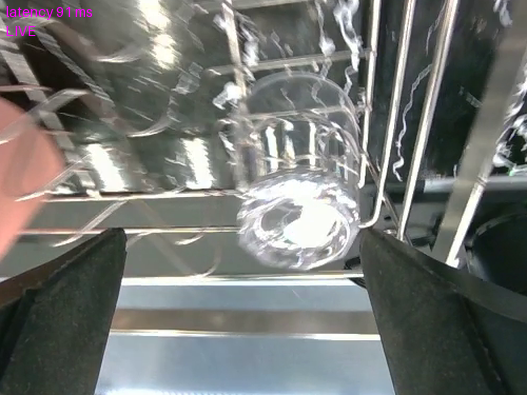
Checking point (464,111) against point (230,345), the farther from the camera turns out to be point (230,345).
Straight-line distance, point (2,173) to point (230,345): 36 centimetres.
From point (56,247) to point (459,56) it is 34 centimetres.
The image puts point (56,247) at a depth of 36 centimetres.
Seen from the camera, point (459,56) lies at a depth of 21 centimetres.
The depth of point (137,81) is 23 centimetres.
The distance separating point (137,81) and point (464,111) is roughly 19 centimetres.
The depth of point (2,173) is 21 centimetres.
